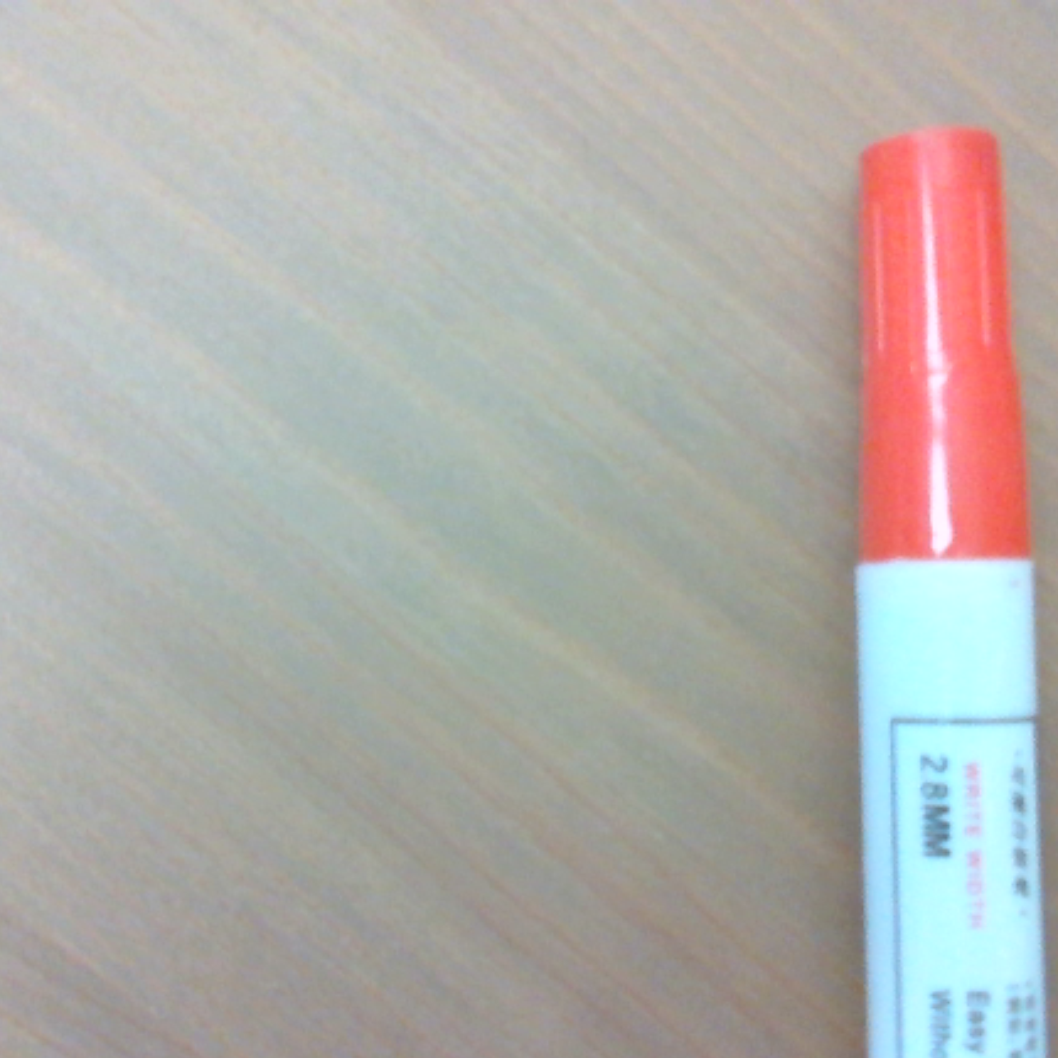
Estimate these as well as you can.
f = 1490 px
(1) Before I go further, how long is the red cap at pixel <946, 345>? Give it in cm.
Solution: 4.1
(2) Looking at the red cap at pixel <946, 345>, how wide is it? Give it in cm.
Solution: 1.4
(3) How far does the camera sit from the red cap at pixel <946, 345>? Give it in cm.
Solution: 14.3
